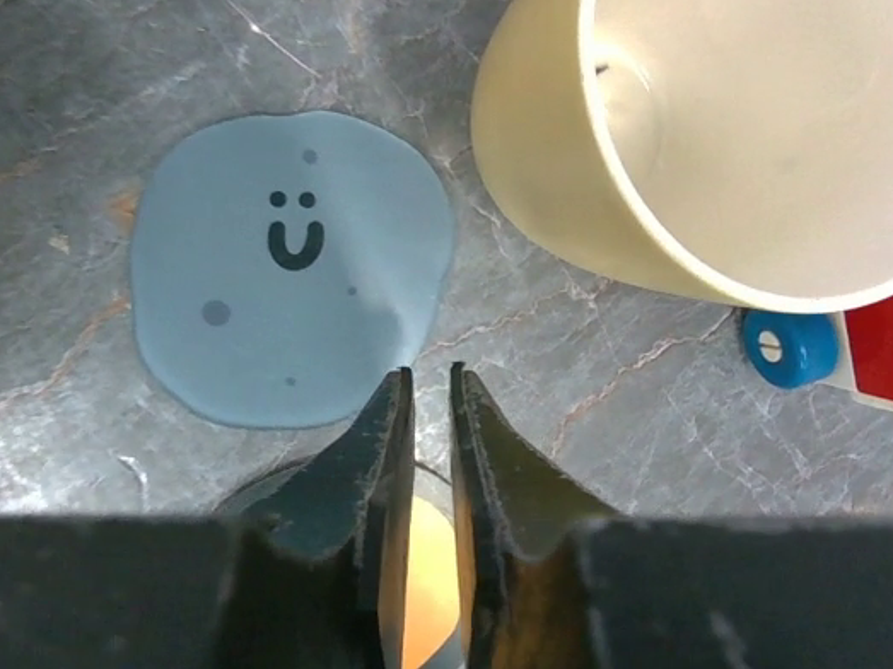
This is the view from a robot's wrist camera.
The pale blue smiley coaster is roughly 8.2cm across.
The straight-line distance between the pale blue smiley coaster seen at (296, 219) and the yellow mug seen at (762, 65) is 11.9cm.
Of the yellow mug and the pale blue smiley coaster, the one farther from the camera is the pale blue smiley coaster.
